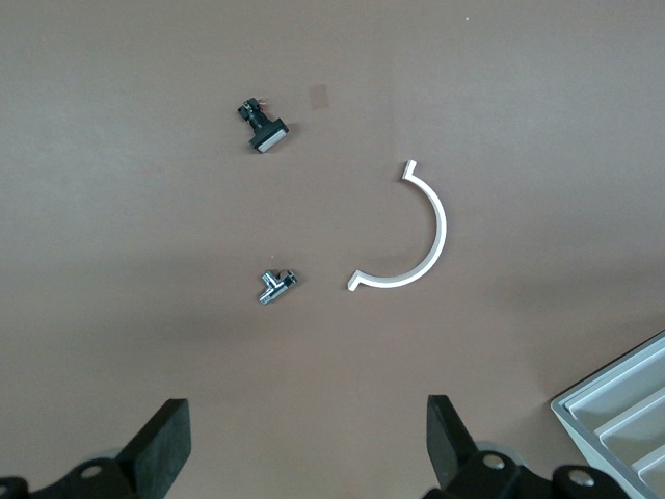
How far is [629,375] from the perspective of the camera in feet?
1.900

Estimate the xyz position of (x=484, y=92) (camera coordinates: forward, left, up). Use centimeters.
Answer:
(52.9, -19.7, 21.4)

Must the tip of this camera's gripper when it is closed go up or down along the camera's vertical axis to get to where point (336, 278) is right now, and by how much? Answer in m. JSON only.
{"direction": "up", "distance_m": 0.028}

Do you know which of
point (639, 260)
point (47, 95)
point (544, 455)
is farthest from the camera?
point (544, 455)

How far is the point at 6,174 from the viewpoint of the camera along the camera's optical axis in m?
0.543

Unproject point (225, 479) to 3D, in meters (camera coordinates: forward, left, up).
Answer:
(0.635, 0.174, -0.358)

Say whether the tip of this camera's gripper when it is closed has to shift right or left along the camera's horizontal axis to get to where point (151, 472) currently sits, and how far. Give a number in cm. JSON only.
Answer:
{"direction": "left", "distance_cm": 4.5}

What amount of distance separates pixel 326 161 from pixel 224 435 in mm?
441

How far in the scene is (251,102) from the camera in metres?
0.519

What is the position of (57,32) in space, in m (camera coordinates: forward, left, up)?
(0.510, 0.355, 0.282)

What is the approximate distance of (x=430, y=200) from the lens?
0.551 metres

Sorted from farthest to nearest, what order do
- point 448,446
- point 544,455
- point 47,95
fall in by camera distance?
point 544,455 → point 47,95 → point 448,446

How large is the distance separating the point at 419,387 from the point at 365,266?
20.5 centimetres

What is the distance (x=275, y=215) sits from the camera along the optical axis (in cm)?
55.7

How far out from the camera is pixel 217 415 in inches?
24.15

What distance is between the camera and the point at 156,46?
1.688ft

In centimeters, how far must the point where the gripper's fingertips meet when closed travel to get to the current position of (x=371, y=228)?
41.4

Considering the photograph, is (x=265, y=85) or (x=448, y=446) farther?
(x=265, y=85)

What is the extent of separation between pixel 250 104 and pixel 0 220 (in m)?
0.387

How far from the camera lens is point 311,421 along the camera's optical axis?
24.29 inches

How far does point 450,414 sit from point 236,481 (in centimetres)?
62.2

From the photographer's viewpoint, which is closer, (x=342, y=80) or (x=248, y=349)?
(x=342, y=80)

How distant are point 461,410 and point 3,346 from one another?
691mm

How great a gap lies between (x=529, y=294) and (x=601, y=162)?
0.672 ft

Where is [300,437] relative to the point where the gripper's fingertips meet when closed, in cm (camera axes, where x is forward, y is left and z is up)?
(45.7, 4.4, -22.2)

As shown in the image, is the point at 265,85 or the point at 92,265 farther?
the point at 92,265

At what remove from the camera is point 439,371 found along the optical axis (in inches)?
23.74
